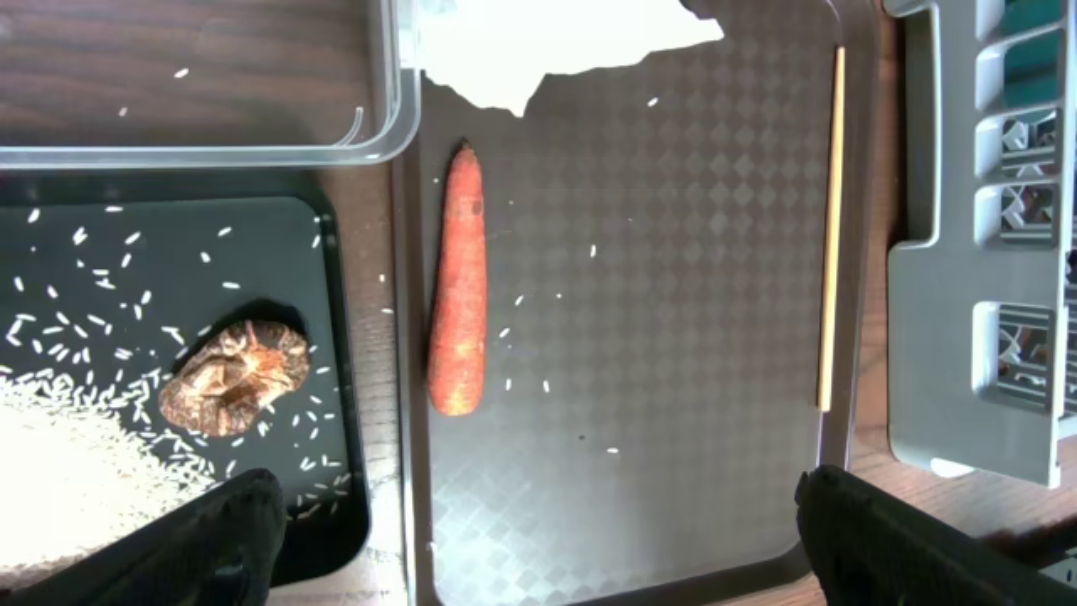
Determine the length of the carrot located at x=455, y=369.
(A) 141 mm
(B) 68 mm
(A) 141 mm
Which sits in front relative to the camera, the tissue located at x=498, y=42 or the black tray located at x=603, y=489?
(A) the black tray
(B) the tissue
(B) the tissue
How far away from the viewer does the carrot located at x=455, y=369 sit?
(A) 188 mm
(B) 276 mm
(B) 276 mm
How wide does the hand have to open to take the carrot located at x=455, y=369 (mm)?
24 mm
